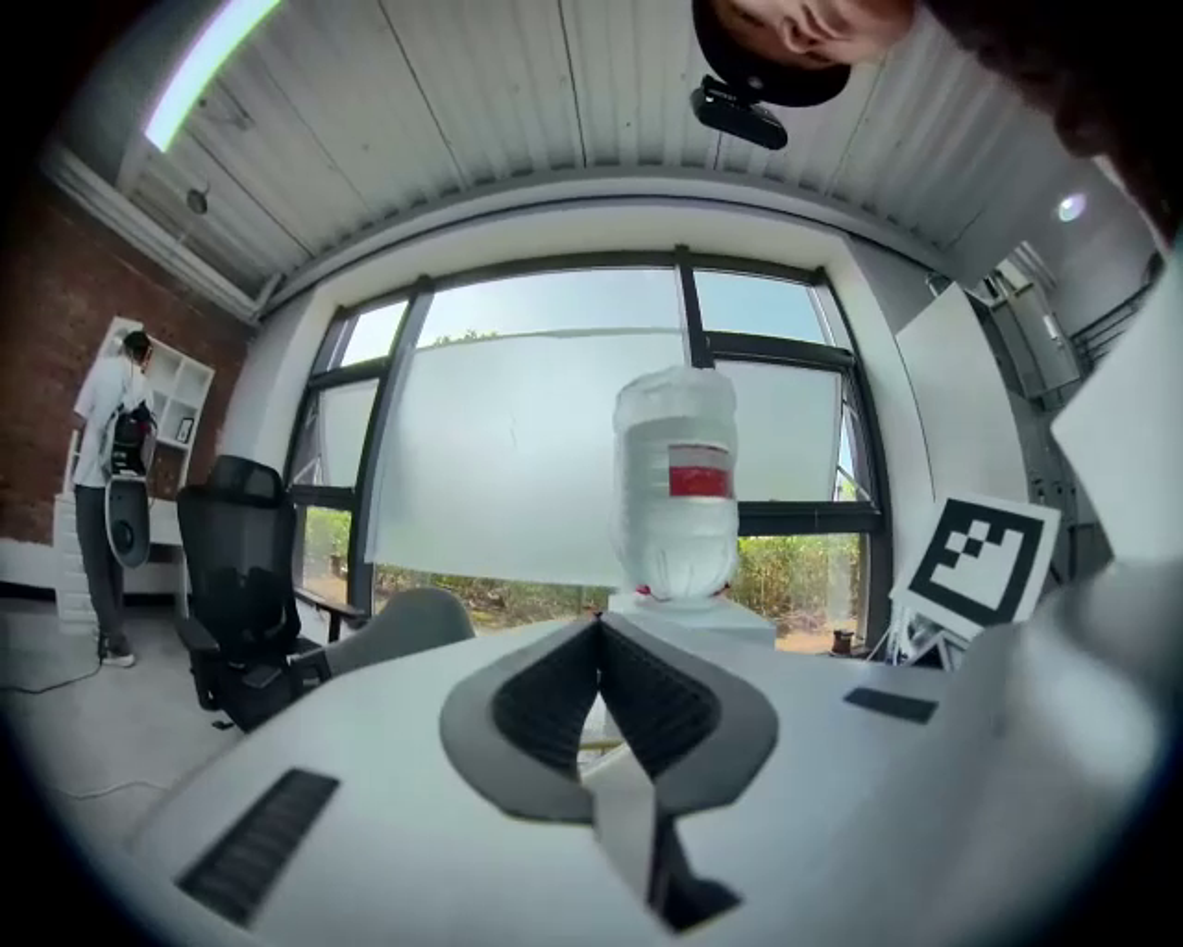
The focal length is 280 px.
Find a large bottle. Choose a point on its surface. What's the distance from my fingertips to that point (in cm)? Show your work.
Where the fingertips would meet: pixel (611, 604), depth ≈ 11.0 cm
Large bottle: pixel (675, 415), depth ≈ 51.8 cm
Forward = object depth - fingertip depth = 51.8 - 11.0 = 40.8 cm
Right of the fingertips ≈ 15.2 cm
Down from the fingertips ≈ -17.2 cm
Straight-line distance = sqrt(forward^2 + right^2 + down^2) = sqrt(40.8^2 + 15.2^2 + (-17.2)^2) = 46.8 cm
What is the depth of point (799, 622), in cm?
103.0
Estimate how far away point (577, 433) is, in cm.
124.9
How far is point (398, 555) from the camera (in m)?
1.256
